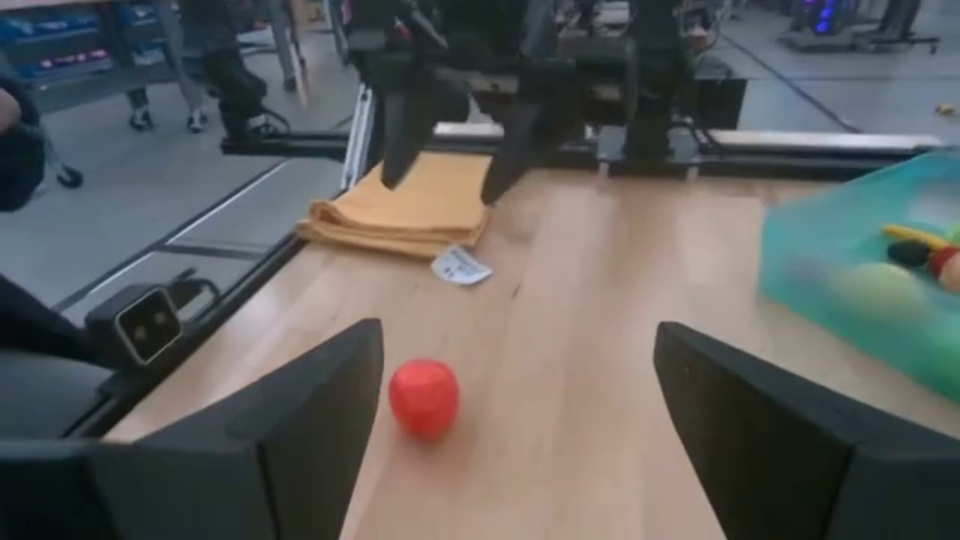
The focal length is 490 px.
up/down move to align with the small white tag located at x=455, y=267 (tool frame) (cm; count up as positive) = -10
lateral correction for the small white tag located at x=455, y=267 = left
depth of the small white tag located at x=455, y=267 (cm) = 45
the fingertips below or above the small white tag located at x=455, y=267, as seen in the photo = below
